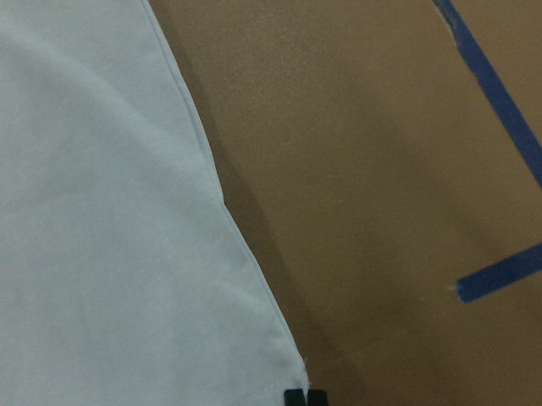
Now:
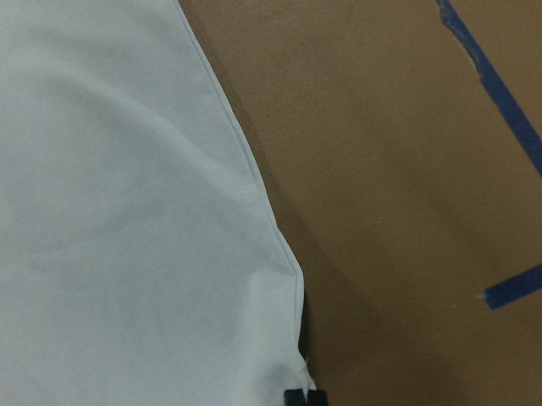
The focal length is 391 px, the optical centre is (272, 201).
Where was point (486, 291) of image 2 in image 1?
[458, 282]
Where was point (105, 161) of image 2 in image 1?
[29, 124]
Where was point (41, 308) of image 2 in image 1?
out of view
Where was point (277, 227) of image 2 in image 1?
[224, 203]
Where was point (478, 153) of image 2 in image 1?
[453, 127]
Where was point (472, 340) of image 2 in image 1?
[442, 337]
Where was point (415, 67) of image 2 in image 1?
[387, 31]
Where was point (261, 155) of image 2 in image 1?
[210, 122]
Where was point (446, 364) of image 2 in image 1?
[412, 365]
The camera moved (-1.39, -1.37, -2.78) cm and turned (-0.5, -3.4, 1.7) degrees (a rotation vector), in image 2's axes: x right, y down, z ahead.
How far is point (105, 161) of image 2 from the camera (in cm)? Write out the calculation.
In image 1: (29, 124)
Lens distortion: small
Without the rotation = (29, 124) rotated by (0.5, 3.4, -1.7) degrees = (58, 130)
Shift in x = 58 - 105 = -47 px
Pixels from centre = 58 - 272 = -214 px
Depth = (focal length * move right - pixels from centre * move ahead) / shift = (391 * (-1.39) - (-214) * (-2.78)) / (-47) = (-543.49 - 594.92) / (-47) = -1138.41 / (-47) = 24.2 cm
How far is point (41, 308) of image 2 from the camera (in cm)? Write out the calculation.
In image 1: out of view, so can't triangulate
Depth by eye ~ 22.2 cm
